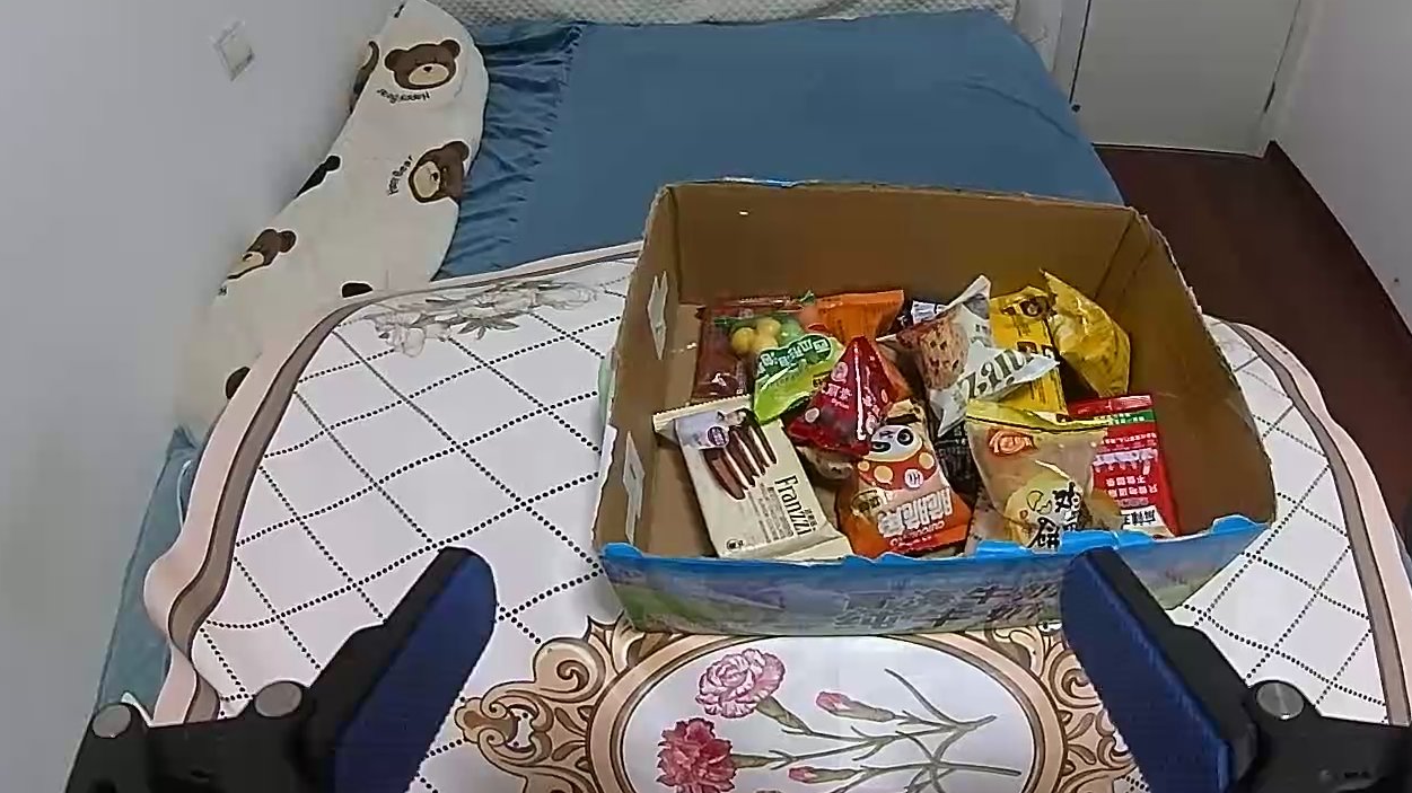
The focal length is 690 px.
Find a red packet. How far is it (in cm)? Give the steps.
Pixel: (840, 421)
Opposite edges: (816, 448), (884, 365)
Apparent size = sqrt((884 - 816)^2 + (448 - 365)^2) = 107 px
Real size ≈ 6.1 cm
Depth = focal length * real size / apparent size = 690 * 6.1 / 107 = 39.3 cm
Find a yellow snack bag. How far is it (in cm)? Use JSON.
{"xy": [1097, 350], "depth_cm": 41.0}
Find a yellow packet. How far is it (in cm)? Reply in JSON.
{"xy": [1023, 314], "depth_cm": 46.6}
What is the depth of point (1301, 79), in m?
1.69
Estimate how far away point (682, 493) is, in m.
0.41
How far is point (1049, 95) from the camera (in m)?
1.33
